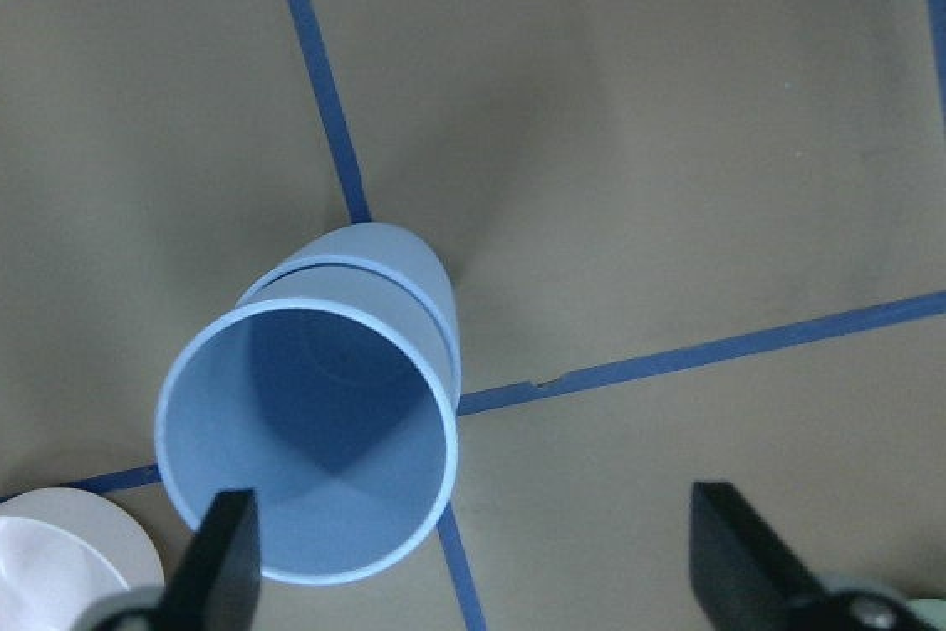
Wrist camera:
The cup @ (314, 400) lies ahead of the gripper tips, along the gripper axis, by 0.147 m.
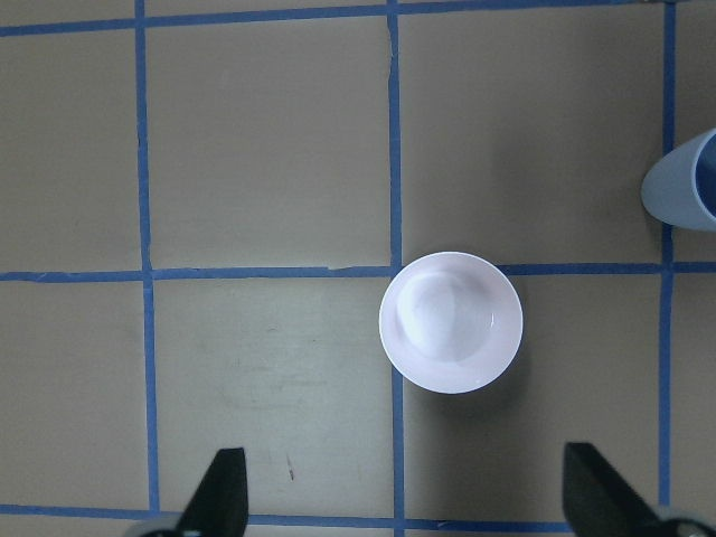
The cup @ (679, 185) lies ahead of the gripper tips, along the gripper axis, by 0.234 m.
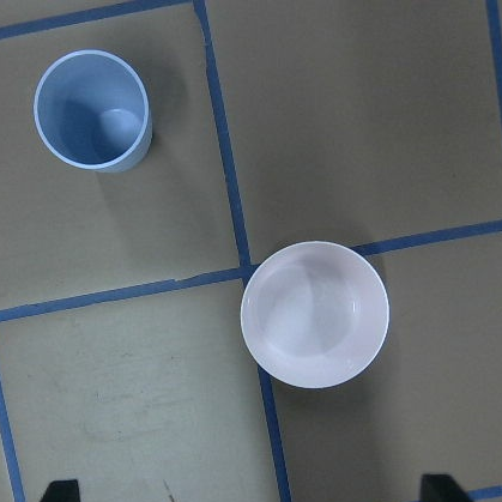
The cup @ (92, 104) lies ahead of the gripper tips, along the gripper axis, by 0.324 m.
